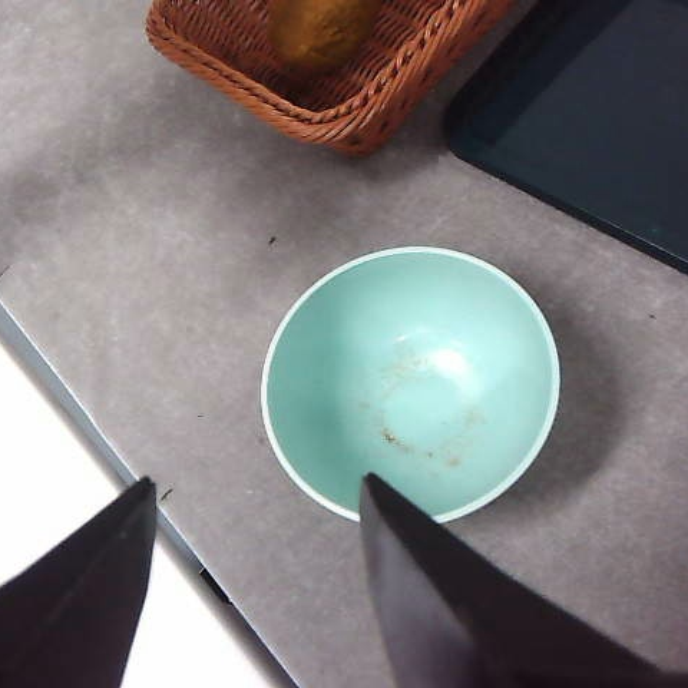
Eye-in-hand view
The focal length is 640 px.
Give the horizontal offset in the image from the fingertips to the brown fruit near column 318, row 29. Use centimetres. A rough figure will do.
right: 4 centimetres
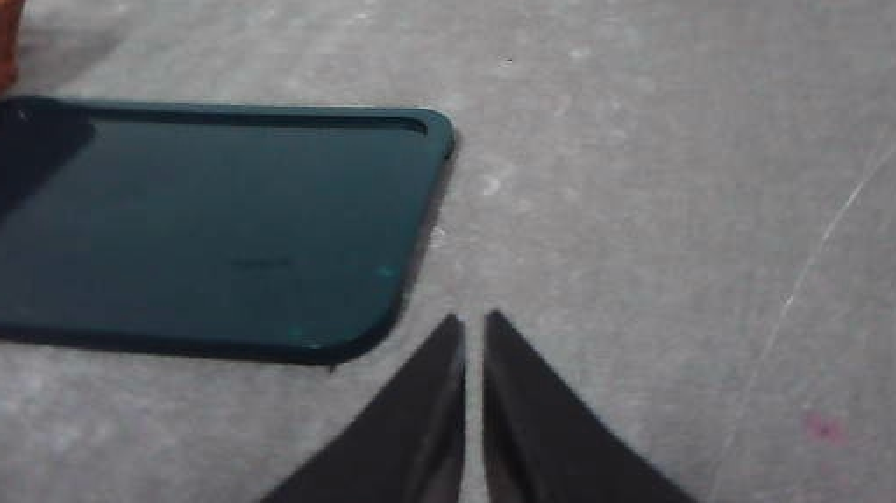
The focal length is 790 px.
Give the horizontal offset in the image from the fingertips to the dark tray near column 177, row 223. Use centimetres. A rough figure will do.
left: 13 centimetres
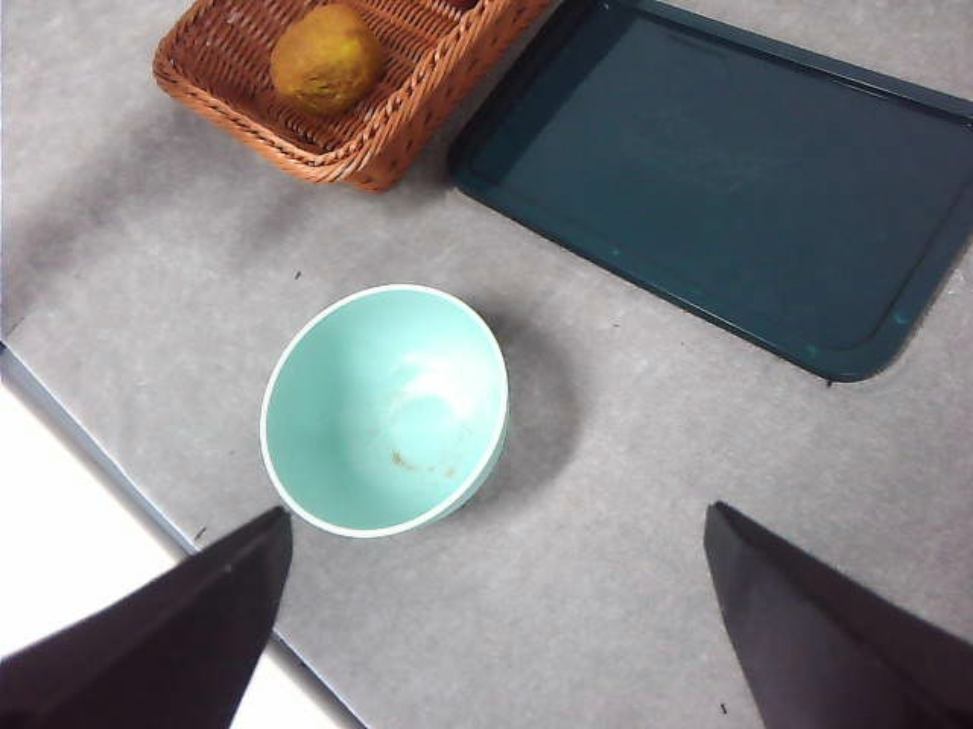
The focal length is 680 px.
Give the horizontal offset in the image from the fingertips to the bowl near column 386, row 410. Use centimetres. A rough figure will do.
left: 6 centimetres
